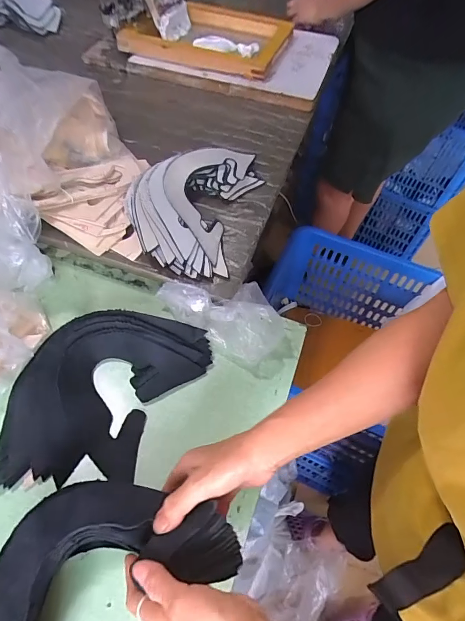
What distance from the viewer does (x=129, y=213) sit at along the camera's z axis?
0.568 metres

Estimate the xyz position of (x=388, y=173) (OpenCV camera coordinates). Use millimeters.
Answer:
(426, -375, 1023)

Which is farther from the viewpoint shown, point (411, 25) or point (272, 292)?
point (272, 292)

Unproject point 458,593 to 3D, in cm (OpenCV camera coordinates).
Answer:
(18.6, 23.3, 30.8)

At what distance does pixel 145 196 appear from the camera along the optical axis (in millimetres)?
558

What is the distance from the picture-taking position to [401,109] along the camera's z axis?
0.883 metres

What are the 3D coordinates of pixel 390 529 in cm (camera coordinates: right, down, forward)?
(16.0, 22.1, 37.9)

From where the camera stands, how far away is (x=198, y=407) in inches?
19.00

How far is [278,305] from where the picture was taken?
1.094m

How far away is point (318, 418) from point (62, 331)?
1.130 ft

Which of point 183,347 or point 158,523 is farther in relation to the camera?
point 183,347

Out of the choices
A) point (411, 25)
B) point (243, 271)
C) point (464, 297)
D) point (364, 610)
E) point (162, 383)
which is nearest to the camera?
point (464, 297)

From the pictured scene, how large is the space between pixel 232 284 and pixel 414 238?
1.230 metres

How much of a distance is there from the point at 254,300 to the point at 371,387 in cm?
23.8

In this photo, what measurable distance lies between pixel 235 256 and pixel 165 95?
45.3 centimetres

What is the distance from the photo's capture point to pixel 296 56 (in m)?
0.880

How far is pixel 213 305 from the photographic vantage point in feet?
1.735

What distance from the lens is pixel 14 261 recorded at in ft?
1.569

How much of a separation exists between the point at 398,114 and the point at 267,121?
0.341 meters

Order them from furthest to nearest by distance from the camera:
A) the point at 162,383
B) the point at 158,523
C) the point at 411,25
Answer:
1. the point at 411,25
2. the point at 162,383
3. the point at 158,523

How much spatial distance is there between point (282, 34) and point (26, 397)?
989mm

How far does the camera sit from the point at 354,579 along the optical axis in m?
0.993

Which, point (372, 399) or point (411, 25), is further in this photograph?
point (411, 25)
